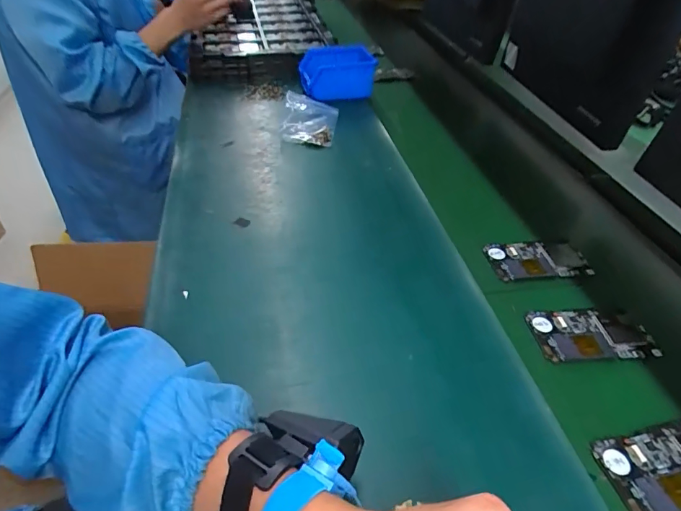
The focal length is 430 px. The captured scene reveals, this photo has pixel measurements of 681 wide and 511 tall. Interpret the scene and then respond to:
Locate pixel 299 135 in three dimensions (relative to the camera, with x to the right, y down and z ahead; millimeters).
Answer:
(-69, -200, 714)

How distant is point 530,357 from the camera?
0.424m

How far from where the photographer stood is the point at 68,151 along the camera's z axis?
1.004 m

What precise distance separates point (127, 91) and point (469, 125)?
2.687ft

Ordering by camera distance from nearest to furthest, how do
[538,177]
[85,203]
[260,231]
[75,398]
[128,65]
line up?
[75,398] → [260,231] → [128,65] → [538,177] → [85,203]

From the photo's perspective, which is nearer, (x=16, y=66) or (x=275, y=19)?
(x=16, y=66)

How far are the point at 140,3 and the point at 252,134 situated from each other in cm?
58.3

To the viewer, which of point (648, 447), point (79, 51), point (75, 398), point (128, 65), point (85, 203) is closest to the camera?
point (75, 398)

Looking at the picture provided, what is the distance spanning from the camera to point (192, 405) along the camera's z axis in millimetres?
281

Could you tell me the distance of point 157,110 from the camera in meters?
0.937

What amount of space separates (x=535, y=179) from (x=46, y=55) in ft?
3.404

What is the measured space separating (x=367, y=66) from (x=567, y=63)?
341 mm

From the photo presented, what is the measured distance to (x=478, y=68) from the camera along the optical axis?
1.008 m

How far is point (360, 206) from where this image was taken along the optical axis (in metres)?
0.564

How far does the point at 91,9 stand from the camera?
75.6 cm

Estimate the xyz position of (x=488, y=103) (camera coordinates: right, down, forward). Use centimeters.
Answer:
(36.5, -37.6, 106.0)

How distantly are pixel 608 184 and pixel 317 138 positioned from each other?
0.493 m

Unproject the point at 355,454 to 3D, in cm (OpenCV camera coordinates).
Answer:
(1.0, 13.5, 29.2)

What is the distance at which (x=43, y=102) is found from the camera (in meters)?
0.924

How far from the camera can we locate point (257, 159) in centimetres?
67.2

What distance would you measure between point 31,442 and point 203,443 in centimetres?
12.3

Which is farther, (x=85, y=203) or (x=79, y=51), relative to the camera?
(x=85, y=203)

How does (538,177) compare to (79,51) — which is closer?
(79,51)
